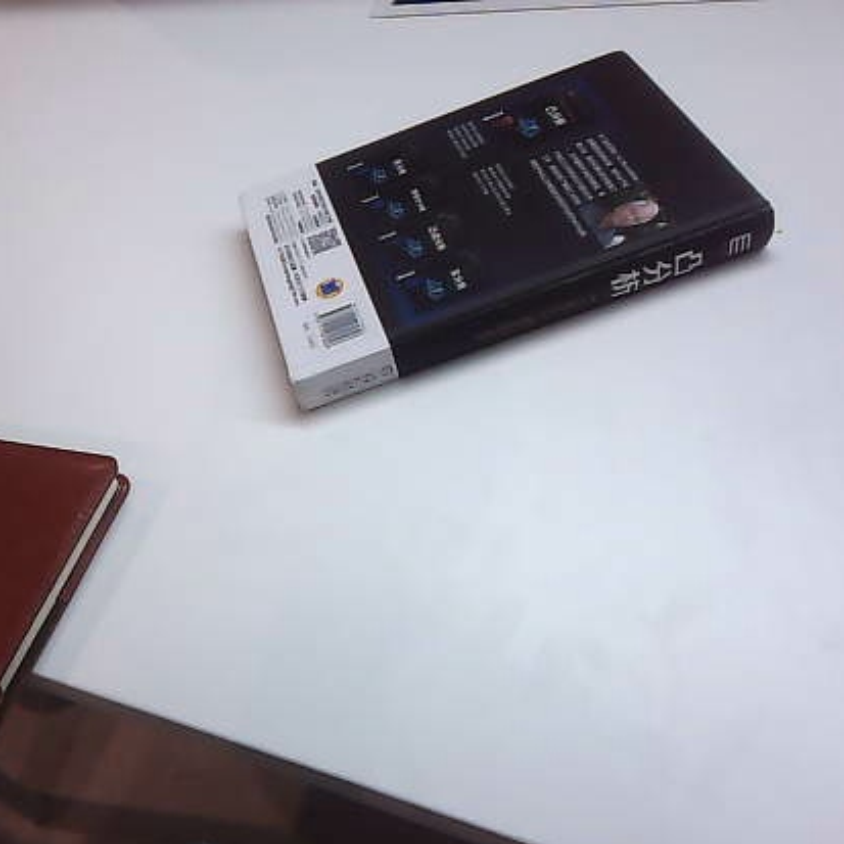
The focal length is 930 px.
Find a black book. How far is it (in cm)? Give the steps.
Position in the image: (563, 195)
Opposite edges: (268, 298), (712, 143)
Size in pixels = sqrt((712 - 268)^2 + (298 - 143)^2) = 470 px
Real size: about 24.4 cm
Distance = focal length * real size / size in pixels = 930 * 24.4 / 470 = 48.3 cm
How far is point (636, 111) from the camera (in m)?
0.52
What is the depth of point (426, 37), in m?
0.67
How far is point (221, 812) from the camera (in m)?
1.18
